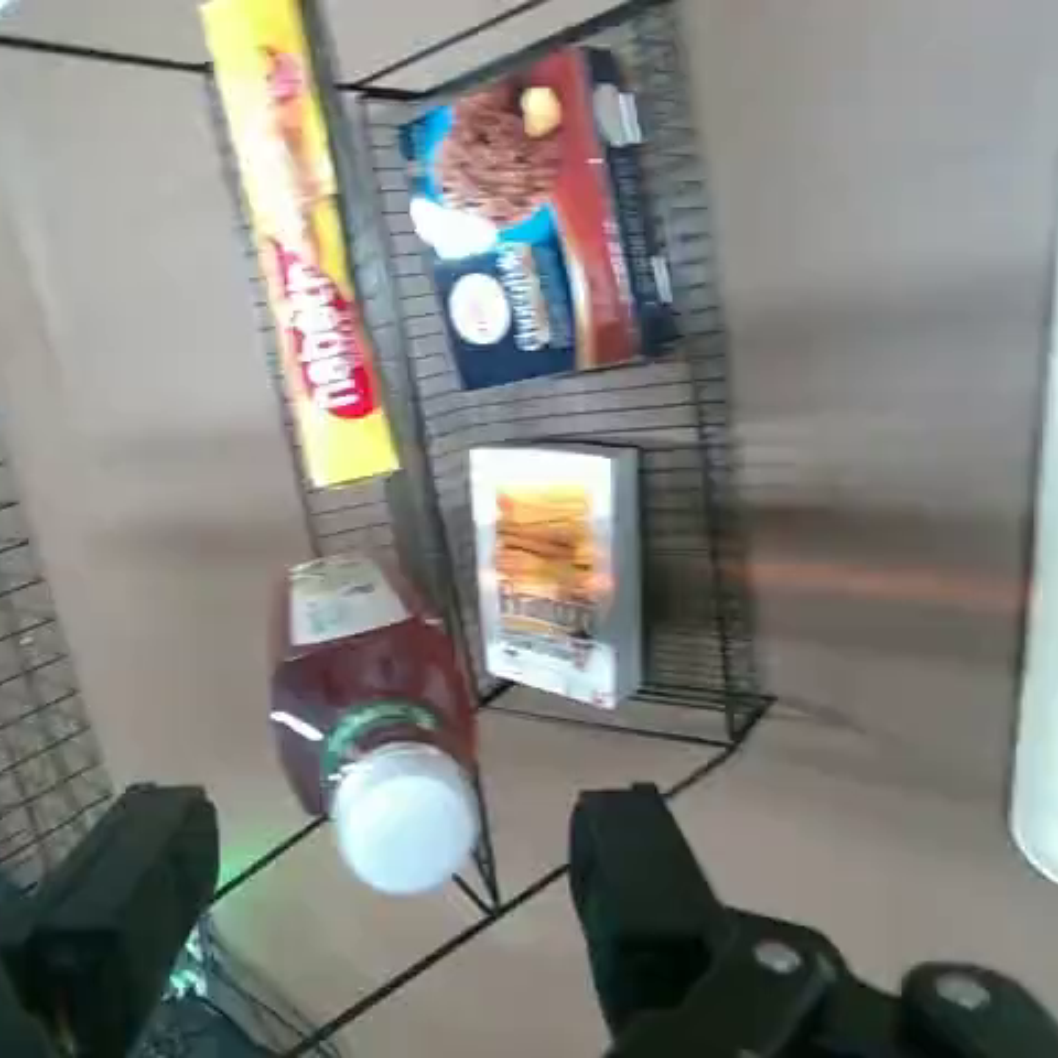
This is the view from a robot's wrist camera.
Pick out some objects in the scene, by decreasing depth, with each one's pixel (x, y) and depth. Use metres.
- black wire basket: [704, 682], 0.532 m
- white food box: [558, 547], 0.512 m
- yellow snack box: [267, 82], 0.333 m
- brown sauce bottle: [373, 702], 0.288 m

